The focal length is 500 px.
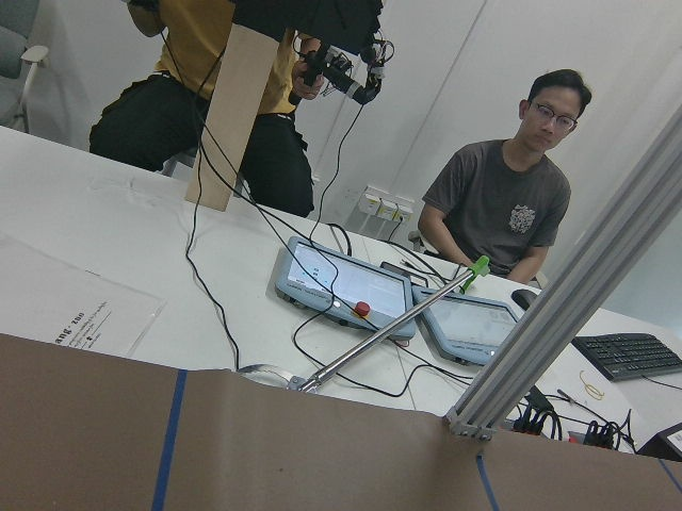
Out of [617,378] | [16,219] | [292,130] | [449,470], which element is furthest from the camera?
[292,130]

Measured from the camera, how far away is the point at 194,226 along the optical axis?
1.05m

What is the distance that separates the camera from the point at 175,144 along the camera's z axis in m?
1.36

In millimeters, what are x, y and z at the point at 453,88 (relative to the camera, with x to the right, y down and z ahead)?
(528, -802, 2342)

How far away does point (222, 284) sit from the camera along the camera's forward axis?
92.8 centimetres

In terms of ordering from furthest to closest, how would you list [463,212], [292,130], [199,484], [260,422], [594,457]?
1. [463,212]
2. [292,130]
3. [594,457]
4. [260,422]
5. [199,484]

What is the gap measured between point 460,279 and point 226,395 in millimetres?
759

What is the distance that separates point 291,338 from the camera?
88.2 centimetres

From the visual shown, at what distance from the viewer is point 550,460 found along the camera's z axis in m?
0.72

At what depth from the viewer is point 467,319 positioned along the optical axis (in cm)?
112.5

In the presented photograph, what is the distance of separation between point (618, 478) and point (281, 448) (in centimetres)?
53.3

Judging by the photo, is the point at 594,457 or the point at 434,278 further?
the point at 434,278

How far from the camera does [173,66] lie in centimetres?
139.3

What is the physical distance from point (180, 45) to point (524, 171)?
3.910 ft

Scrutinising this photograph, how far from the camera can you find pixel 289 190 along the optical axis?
1370 millimetres

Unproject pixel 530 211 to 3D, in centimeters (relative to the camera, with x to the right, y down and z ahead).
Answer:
(68.3, -17.1, 179.5)

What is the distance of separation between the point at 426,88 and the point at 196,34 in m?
1.33

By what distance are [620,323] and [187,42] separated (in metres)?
1.52

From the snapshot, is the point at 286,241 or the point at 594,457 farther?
the point at 286,241

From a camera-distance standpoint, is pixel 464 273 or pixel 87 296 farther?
pixel 464 273

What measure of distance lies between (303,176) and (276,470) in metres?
0.99

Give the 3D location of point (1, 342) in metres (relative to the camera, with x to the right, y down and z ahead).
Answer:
(-0.359, 0.089, 0.521)

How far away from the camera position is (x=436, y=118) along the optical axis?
241.2 centimetres
